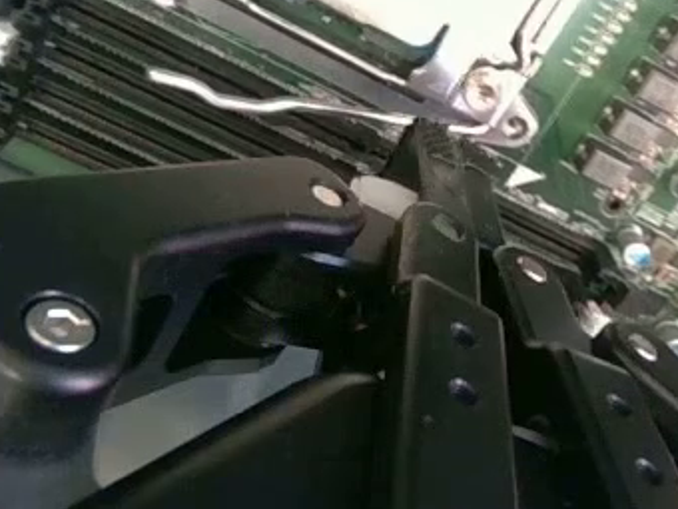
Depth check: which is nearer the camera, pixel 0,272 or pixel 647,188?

pixel 0,272

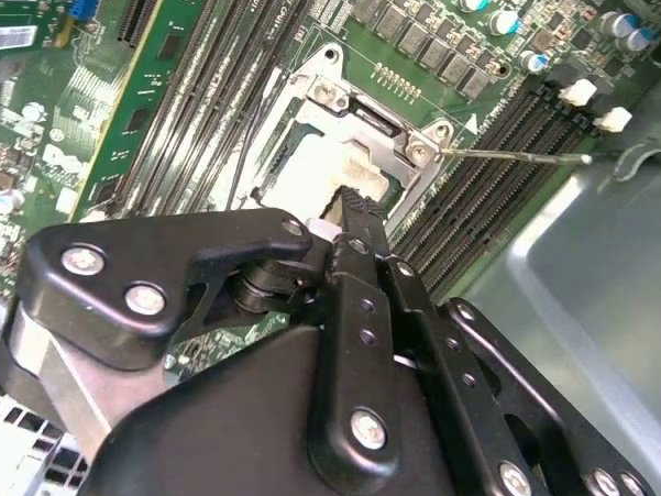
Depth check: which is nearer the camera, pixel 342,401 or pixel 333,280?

pixel 342,401

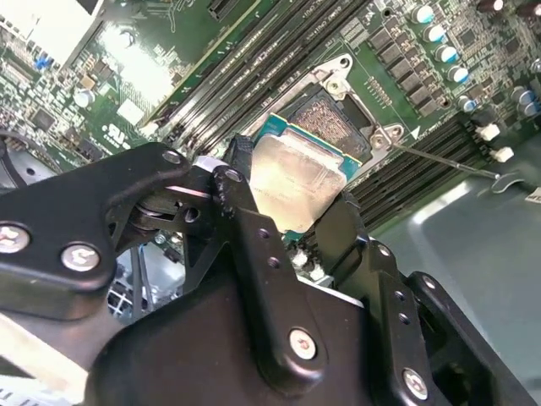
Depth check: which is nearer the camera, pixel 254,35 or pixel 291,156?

pixel 291,156

